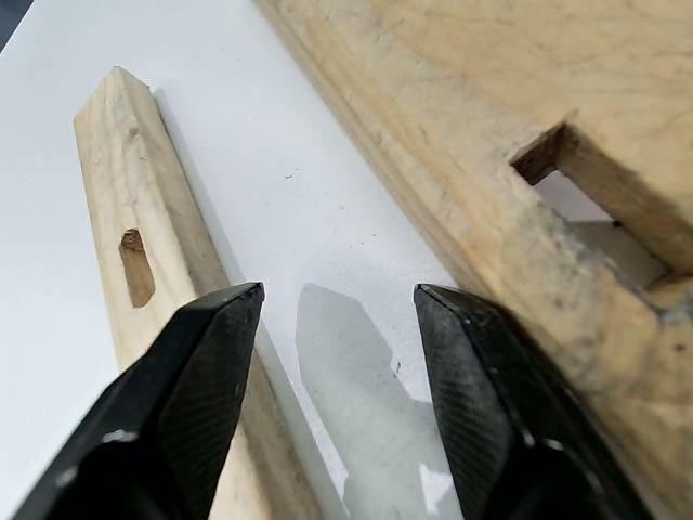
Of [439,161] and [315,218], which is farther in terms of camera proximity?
[315,218]

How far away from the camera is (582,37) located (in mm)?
77

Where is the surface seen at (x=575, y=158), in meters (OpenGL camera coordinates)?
(0.055, 0.028, -0.079)

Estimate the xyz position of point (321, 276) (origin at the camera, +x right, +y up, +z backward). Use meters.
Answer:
(-0.009, 0.000, -0.116)

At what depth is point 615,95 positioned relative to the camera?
7.1cm

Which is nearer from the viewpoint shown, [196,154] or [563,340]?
[563,340]

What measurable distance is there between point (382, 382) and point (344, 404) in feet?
0.05

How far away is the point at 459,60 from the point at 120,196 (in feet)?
0.41

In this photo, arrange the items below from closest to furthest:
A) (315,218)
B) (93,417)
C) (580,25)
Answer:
(93,417) → (580,25) → (315,218)

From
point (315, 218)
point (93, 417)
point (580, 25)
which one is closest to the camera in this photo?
point (93, 417)

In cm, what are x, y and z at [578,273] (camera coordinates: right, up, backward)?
(4.5, 0.1, -6.4)

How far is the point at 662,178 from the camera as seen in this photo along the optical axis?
6.4 centimetres

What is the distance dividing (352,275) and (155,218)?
7.2cm

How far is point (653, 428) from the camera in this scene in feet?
0.18

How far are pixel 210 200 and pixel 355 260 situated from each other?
75 millimetres

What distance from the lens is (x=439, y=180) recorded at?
0.08 metres

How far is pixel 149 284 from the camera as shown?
0.12 m

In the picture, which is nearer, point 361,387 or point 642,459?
point 642,459

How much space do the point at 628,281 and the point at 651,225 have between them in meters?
0.02

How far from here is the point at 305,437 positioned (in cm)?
10.3

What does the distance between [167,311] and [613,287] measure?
0.376 ft

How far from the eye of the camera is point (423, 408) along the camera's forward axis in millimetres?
94

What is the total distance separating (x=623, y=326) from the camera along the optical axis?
0.06 metres
